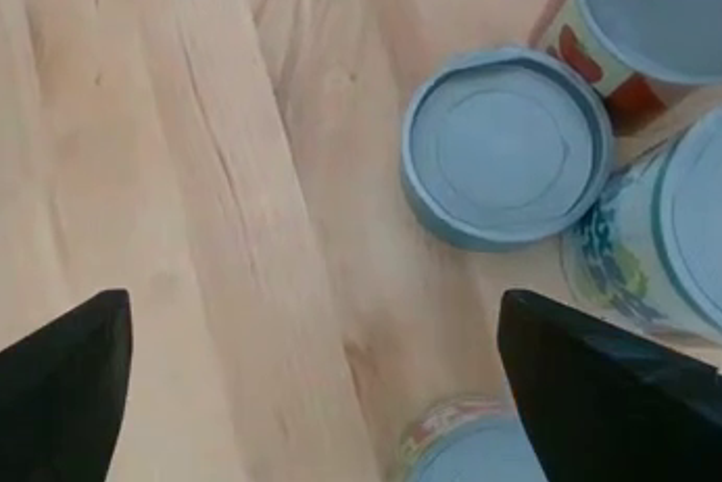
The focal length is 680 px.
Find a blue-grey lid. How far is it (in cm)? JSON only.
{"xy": [506, 132], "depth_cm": 22.1}
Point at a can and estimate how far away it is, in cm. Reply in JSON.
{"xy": [677, 13], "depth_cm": 19.7}
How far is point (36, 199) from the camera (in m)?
0.269
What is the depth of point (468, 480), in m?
0.181
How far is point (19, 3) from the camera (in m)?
0.287
